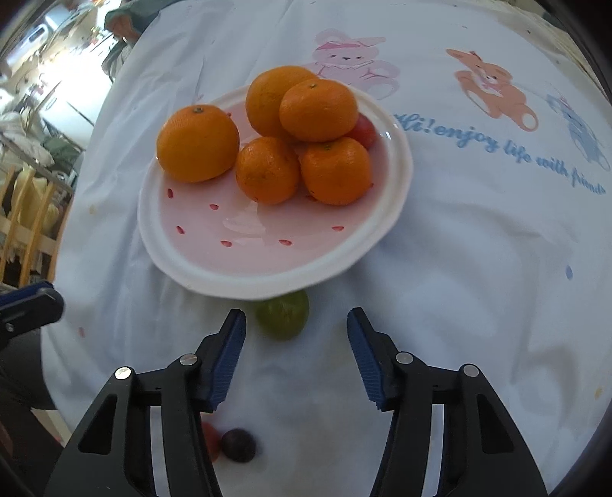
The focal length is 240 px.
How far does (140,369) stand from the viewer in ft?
0.43

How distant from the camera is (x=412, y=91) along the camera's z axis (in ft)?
0.50

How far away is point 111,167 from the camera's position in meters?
0.19

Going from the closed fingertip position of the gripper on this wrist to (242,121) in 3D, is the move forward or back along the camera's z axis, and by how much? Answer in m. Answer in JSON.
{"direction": "forward", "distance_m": 0.053}

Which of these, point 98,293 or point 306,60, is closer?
point 98,293

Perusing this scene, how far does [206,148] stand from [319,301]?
0.399 ft

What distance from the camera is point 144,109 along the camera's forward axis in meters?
0.22

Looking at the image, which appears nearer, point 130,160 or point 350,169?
point 350,169

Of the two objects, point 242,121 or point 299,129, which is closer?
point 299,129

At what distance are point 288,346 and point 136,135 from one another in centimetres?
27.2

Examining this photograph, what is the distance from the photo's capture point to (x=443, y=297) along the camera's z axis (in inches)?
4.26

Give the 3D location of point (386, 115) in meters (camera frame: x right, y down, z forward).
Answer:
(0.064, -0.098, 0.137)

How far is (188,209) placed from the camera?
0.16m

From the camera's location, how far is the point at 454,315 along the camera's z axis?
0.339 ft

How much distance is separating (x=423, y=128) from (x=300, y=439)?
22.5 centimetres

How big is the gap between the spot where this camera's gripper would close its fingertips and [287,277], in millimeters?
29

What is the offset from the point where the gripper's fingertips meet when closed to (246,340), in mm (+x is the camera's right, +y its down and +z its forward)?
(-30, 14, 1)

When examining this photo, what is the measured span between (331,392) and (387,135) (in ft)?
0.53

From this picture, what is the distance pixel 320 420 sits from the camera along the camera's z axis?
10.6 cm

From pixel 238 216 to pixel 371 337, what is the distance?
0.380 feet

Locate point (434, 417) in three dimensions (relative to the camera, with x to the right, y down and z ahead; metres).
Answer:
(0.075, 0.089, 0.089)

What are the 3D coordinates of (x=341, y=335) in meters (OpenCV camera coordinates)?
(0.024, 0.043, 0.119)

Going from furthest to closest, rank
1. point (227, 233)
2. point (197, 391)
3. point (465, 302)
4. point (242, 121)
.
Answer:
point (242, 121)
point (227, 233)
point (465, 302)
point (197, 391)

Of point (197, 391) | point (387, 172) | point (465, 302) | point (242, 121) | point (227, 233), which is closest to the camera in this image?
point (197, 391)

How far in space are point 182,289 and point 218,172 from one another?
8.7cm

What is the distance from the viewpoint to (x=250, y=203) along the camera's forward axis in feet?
0.52

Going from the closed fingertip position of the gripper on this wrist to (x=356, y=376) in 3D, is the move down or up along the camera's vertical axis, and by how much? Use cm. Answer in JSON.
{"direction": "down", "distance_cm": 2.8}
